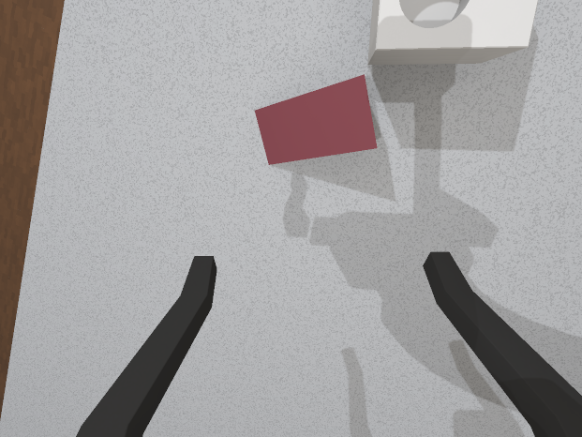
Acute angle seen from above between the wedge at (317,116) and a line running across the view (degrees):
14
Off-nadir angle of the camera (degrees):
20
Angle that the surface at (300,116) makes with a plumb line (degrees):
60
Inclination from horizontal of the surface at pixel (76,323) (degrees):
0
